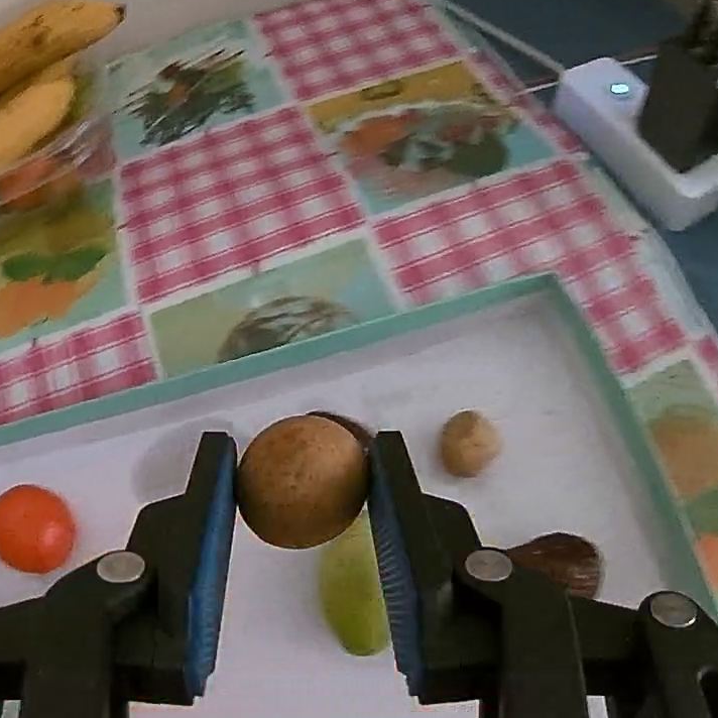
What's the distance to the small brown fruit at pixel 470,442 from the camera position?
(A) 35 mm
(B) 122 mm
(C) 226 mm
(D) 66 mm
C
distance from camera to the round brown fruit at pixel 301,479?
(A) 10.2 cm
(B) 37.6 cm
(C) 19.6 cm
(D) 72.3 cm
A
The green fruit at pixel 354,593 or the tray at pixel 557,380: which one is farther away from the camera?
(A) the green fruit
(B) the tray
B
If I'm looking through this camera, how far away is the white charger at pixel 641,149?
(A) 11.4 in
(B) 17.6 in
A
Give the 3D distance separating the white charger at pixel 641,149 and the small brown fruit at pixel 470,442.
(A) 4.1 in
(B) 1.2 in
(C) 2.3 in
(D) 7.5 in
D
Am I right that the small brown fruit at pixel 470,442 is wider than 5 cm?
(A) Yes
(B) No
B
